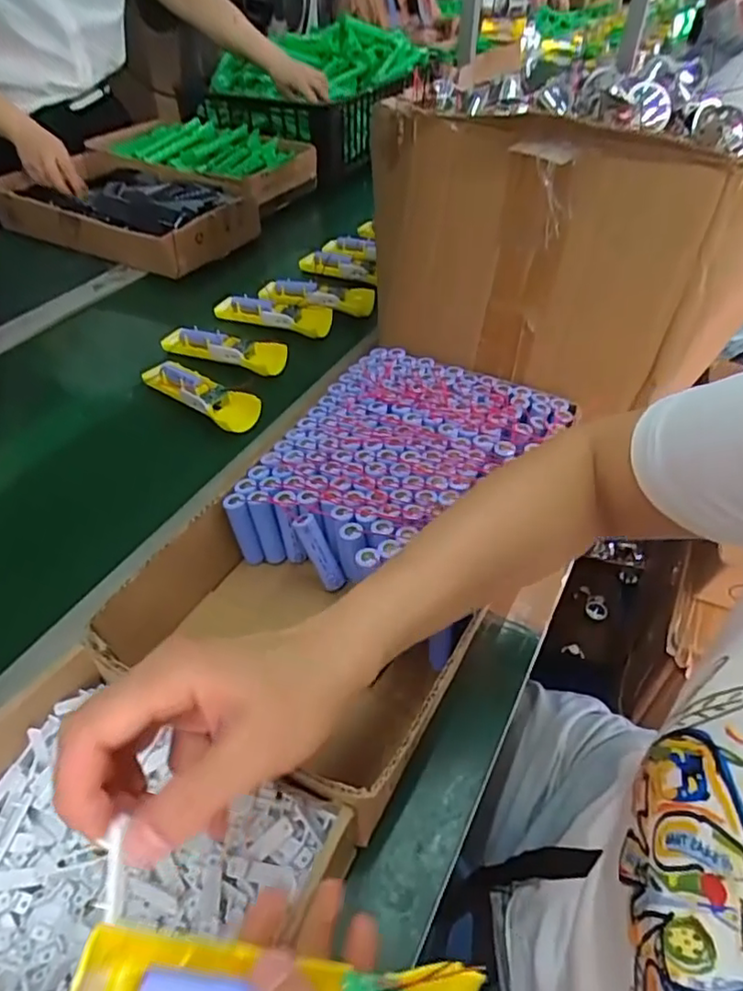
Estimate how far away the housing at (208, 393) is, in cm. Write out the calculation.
Endpoints: (141, 373), (257, 421)
True size ≈ 13.9 cm
Size in pixels = √((257 − 141)² + (421 − 373)²) = 126 px
Focal length ≈ 610 px
Distance = focal length × true size ÷ size in pixels = 610 × 13.9 ÷ 126 = 67.3 cm
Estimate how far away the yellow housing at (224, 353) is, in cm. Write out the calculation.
Endpoints: (162, 339), (287, 362)
True size ≈ 15.3 cm
Size in pixels = √((287 − 162)² + (362 − 339)²) = 127 px
Distance = focal length × true size ÷ size in pixels = 610 × 15.3 ÷ 127 = 73.5 cm
